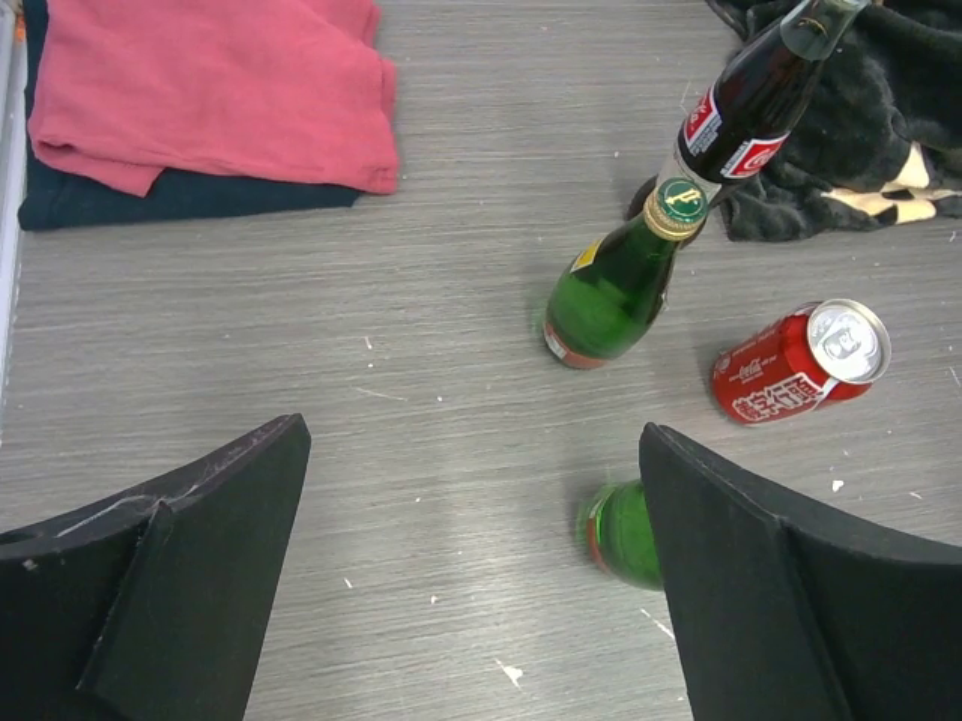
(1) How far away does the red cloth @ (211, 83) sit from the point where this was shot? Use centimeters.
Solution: approx. 43.6 centimeters
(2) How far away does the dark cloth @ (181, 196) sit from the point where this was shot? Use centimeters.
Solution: approx. 42.6 centimeters
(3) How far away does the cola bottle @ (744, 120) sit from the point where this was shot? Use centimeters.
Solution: approx. 34.4 centimeters
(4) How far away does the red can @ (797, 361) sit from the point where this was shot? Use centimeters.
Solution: approx. 35.5 centimeters
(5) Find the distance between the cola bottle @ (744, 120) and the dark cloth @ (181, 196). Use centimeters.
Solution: approx. 38.3 centimeters
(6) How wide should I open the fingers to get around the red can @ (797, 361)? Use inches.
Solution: approx. 2.4 inches
